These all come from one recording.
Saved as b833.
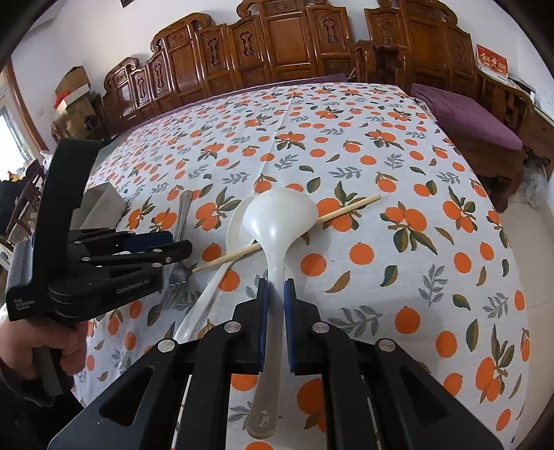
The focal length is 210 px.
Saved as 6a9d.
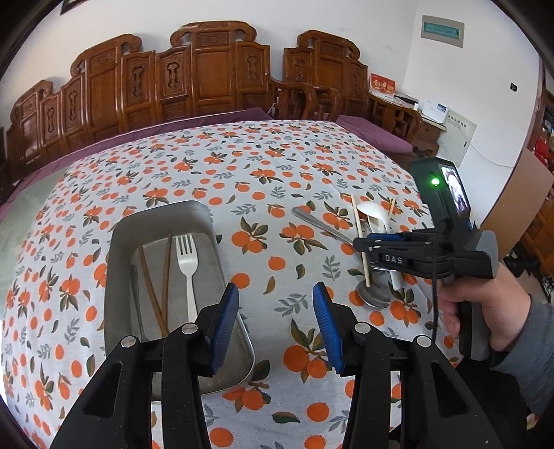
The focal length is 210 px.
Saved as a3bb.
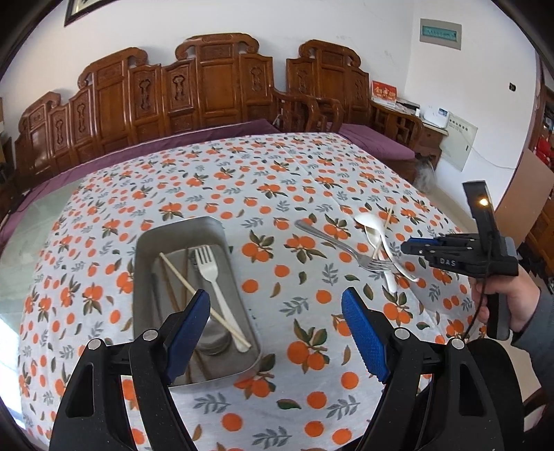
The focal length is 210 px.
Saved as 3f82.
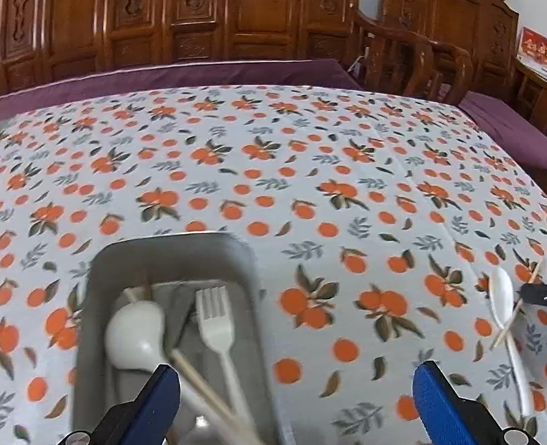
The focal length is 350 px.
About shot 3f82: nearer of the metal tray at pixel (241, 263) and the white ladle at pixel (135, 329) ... the white ladle
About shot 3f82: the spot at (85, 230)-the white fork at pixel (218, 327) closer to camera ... the white fork at pixel (218, 327)
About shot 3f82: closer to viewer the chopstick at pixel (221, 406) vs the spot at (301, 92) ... the chopstick at pixel (221, 406)
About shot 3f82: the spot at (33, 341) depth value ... 23.6 centimeters
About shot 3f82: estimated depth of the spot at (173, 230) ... 34.4 centimeters
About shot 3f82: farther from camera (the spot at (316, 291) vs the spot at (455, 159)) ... the spot at (455, 159)
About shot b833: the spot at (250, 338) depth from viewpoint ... 7.6 centimeters
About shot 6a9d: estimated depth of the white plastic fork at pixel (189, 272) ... 23.0 centimeters
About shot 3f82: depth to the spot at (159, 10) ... 106.9 centimeters
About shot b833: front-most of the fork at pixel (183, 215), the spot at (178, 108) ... the fork at pixel (183, 215)
